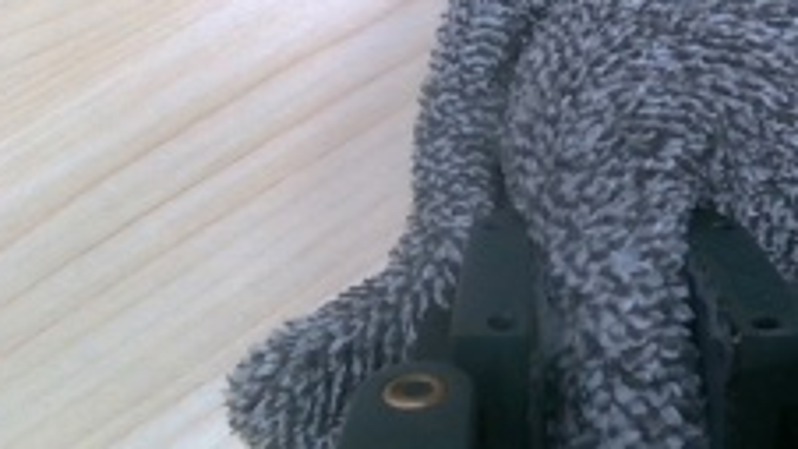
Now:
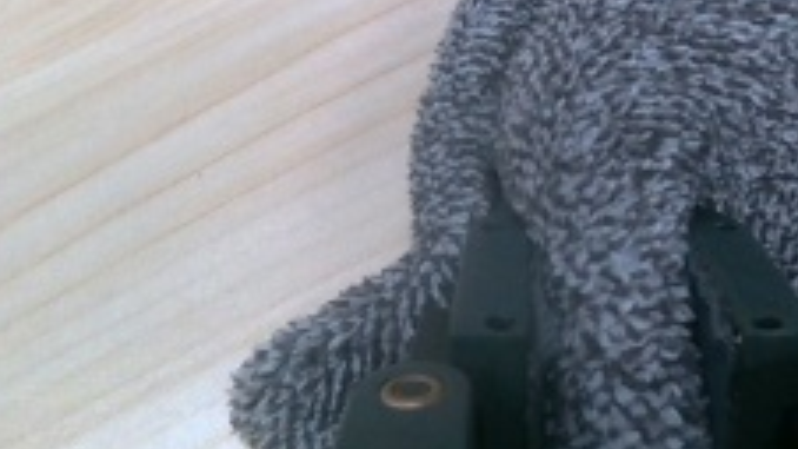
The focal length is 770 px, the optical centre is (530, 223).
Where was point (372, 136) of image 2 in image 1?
[139, 276]
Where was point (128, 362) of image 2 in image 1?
out of view
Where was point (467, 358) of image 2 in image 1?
on the gripper
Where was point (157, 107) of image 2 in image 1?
out of view
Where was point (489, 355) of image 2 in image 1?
on the gripper
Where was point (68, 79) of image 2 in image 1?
out of view
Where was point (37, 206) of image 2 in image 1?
out of view
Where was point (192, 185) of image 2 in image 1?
out of view
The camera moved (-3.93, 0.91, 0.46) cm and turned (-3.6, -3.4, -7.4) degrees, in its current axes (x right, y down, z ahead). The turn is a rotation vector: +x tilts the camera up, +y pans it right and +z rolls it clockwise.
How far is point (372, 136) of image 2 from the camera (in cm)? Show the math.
Same point in image 1: (139, 276)
Lens distortion: small
Without the rotation = (139, 276) rotated by (3.6, 3.4, 7.4) degrees = (195, 180)
Parallax in x = 195 − 372 = -177 px
Pixels from centre = 195 − 530 = -335 px
Depth = (focal length × move right − pixels from centre × move ahead) / parallax = (770 × (-3.93) − (-335) × 0.46) / (-177) = (-3026.1 − (-154.1)) / (-177) = -2872 / (-177) = 16.2 cm
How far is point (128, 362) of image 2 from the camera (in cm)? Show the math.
Same point in image 1: out of view, so can't triangulate
Estimated depth ≈ 14.4 cm
